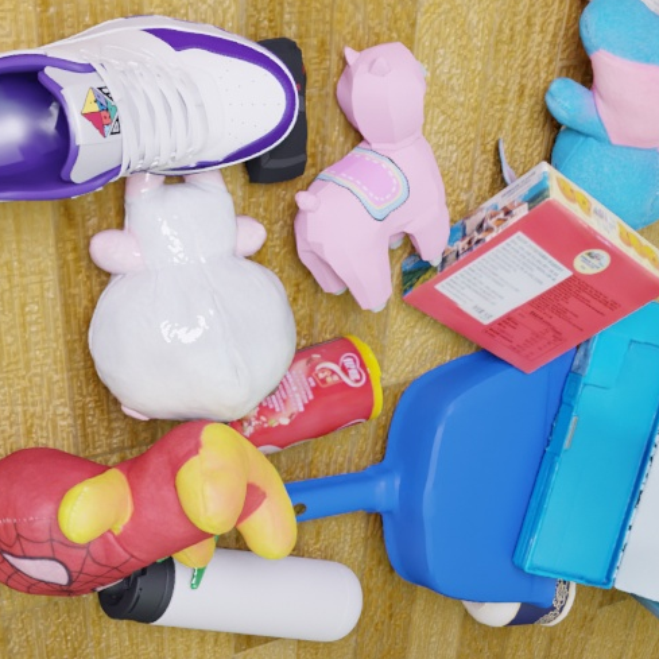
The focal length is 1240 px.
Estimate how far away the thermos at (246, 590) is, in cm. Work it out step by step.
Edges: (99, 592), (359, 620)
Physical span parallel to the image plane ≈ 20.7 cm
Apparent span = sqrt((359 - 99)^2 + (620 - 592)^2) = 262 px
Depth = focal length * physical span / apparent span = 1240 * 20.7 / 262 = 98.0 cm
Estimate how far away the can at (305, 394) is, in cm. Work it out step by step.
Edges: (229, 425), (380, 373)
Physical span parallel to the image plane ≈ 11.6 cm
Apparent span = sqrt((380 - 229)^2 + (425 - 373)^2) = 160 px
Depth = focal length * physical span / apparent span = 1240 * 11.6 / 160 = 89.9 cm
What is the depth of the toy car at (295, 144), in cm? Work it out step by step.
Edges: (280, 37), (275, 183)
Physical span parallel to the image plane ≈ 9.2 cm
Apparent span = sqrt((280 - 275)^2 + (183 - 37)^2) = 146 px
Depth = focal length * physical span / apparent span = 1240 * 9.2 / 146 = 78.1 cm
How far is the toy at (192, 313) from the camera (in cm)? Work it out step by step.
Edges: (195, 172), (195, 419)
Physical span parallel to the image plane ≈ 15.8 cm
Apparent span = 419 - 172 = 247 px
Depth = focal length * physical span / apparent span = 1240 * 15.8 / 247 = 79.3 cm
